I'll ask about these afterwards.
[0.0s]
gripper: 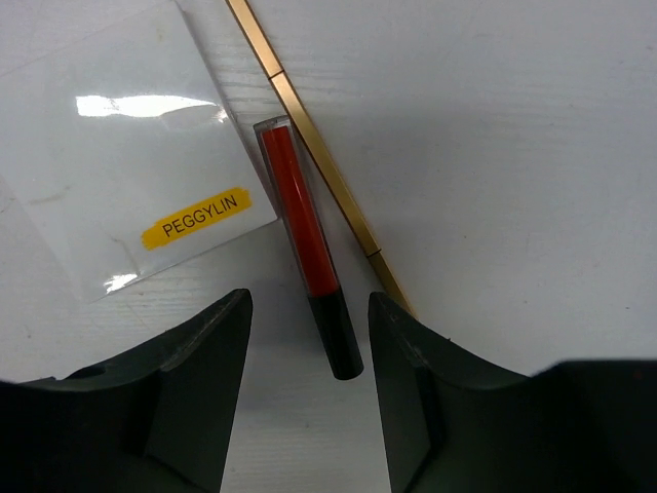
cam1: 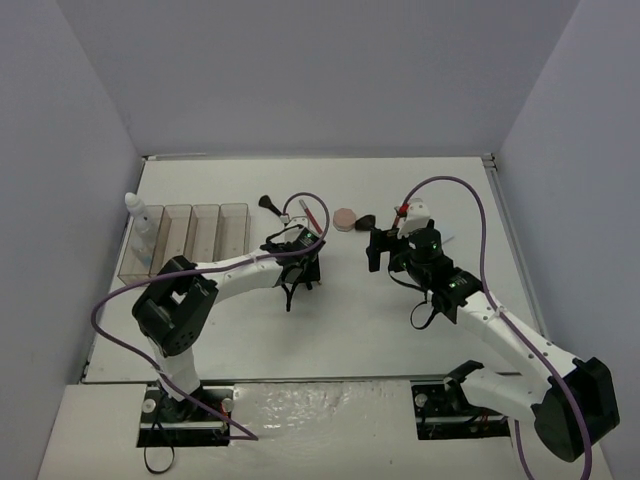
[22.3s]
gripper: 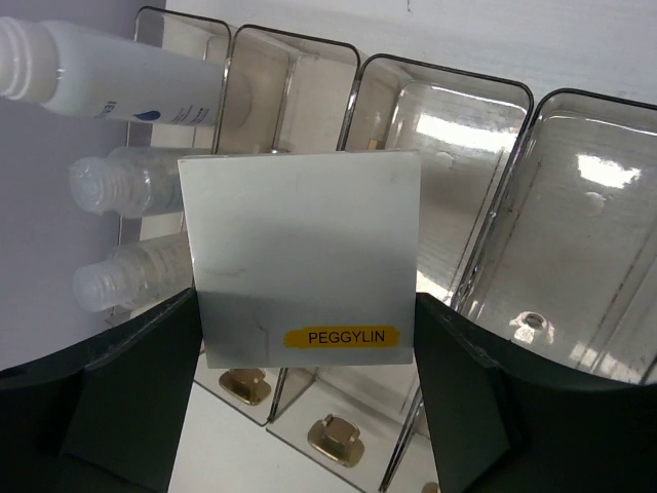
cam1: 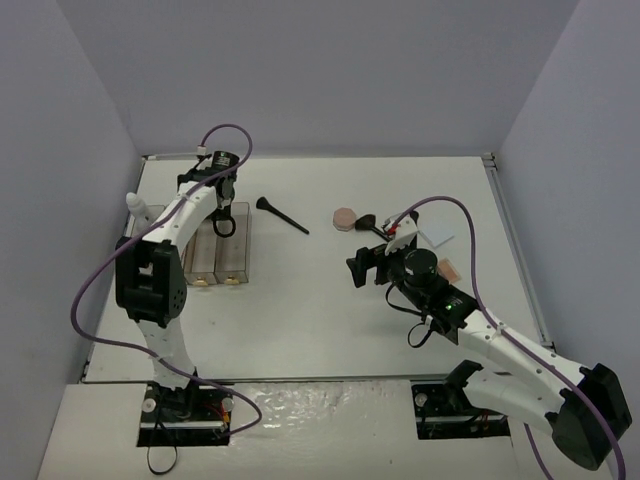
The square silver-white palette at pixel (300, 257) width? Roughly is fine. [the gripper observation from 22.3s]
The square silver-white palette at pixel (300, 257): about 0.07 m.
